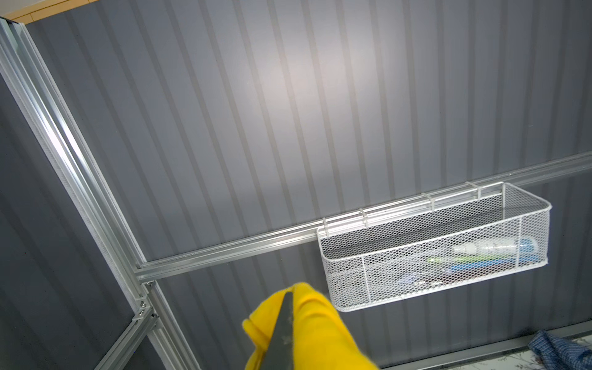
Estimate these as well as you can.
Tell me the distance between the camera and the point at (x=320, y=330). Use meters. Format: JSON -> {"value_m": 0.070}
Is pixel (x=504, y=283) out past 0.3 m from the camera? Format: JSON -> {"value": true}
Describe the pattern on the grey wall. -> The grey wall has a pattern of parallel stripes.
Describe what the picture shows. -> A white wire basket holding a few items hangs from a metal rail in front of a grey striped wall, with a yellow object with a dark strip at the bottom and some blue fabric in the lower right corner.
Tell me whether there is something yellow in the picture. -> Yes, there is a bright yellow object at the bottom of the picture.
